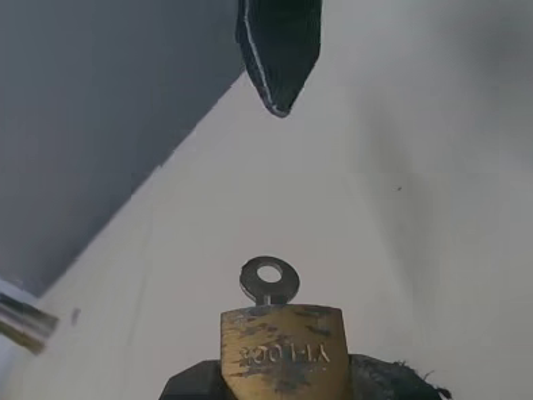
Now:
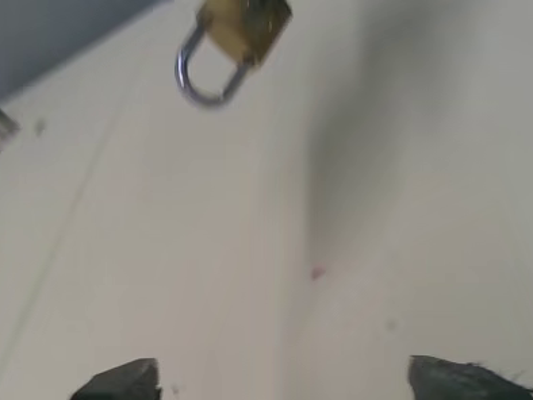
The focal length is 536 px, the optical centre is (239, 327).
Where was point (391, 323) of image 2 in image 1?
out of view
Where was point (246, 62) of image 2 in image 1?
moved
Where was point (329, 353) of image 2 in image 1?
out of view
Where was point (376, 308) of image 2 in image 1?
out of view
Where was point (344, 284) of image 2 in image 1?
out of view
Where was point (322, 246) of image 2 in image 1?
hidden
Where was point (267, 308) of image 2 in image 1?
out of view
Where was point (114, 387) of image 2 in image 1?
on the gripper
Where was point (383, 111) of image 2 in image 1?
[403, 222]
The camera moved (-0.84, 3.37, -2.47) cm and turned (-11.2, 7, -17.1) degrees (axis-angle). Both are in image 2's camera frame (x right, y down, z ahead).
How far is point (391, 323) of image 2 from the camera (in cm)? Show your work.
In image 1: out of view, so can't triangulate
Depth ≈ 19.5 cm
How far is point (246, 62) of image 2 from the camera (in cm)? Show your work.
In image 1: it moved, so can't triangulate
Depth ≈ 17.0 cm
